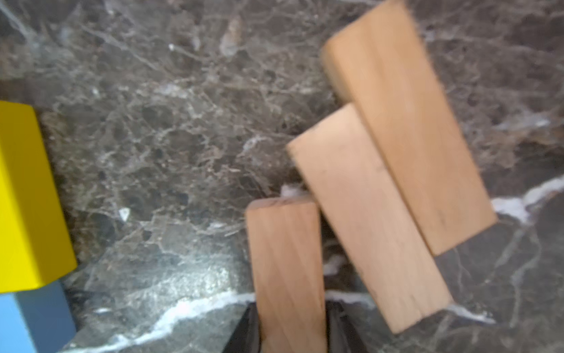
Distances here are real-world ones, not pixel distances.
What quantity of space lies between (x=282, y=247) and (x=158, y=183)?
0.054m

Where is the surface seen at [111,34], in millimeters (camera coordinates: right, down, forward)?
(-60, -47, 86)

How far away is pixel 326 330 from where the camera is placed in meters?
0.078

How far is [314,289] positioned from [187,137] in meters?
0.069

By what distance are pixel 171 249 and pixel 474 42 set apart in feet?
0.443

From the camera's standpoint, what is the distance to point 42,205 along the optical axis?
86mm

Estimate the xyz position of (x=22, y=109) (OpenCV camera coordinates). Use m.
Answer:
(-0.091, -0.022, 0.085)

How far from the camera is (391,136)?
0.072m

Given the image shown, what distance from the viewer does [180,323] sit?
0.322 ft

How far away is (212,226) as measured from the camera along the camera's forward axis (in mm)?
92

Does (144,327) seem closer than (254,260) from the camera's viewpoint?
No

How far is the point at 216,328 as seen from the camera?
98mm

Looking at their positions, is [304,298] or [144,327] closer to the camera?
[304,298]

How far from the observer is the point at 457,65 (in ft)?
0.264

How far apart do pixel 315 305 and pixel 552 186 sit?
10.2cm

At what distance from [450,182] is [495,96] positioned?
38 mm

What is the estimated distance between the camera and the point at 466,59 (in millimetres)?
80

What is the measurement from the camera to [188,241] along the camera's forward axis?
0.093 metres

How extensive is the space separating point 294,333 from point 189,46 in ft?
0.332

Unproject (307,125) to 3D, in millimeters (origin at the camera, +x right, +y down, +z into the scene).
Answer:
(10, -17, 86)
